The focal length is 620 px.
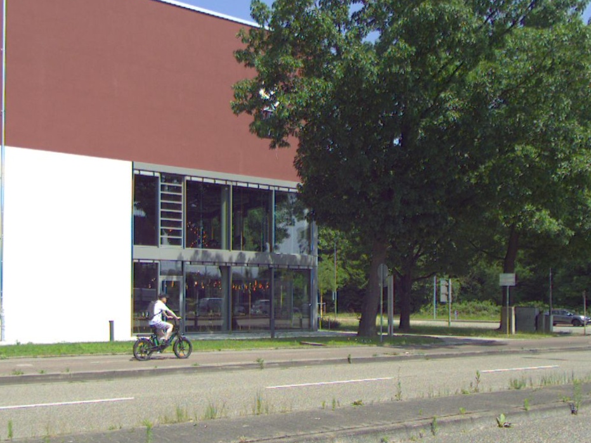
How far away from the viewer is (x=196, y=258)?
91.2ft

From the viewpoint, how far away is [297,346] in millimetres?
19150

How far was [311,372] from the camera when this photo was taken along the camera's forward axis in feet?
43.3

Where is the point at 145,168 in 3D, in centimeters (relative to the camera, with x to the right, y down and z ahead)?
(-648, -223, 2667)

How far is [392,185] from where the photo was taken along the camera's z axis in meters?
23.0

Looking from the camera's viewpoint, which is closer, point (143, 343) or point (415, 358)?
point (143, 343)

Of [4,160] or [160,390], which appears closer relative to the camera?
[160,390]

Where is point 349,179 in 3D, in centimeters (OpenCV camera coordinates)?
(183, -141, 2273)

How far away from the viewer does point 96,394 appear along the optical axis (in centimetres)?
932

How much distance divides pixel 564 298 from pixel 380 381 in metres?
72.6

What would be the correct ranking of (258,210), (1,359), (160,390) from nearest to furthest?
(160,390), (1,359), (258,210)

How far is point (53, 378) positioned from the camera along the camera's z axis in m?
12.2

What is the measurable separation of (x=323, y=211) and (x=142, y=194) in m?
13.1

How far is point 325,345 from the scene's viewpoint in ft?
63.9

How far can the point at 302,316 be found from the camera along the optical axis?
105 feet

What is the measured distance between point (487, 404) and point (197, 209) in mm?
27137

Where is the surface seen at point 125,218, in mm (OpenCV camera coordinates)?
(-7203, -146, 25876)

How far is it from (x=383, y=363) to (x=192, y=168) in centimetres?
1519

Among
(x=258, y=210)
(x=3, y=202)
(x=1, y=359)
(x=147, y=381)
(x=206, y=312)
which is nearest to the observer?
(x=147, y=381)

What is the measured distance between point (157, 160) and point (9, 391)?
17962 mm

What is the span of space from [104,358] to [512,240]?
3342 cm

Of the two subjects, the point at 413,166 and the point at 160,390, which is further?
the point at 413,166

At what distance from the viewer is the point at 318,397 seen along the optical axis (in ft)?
29.9
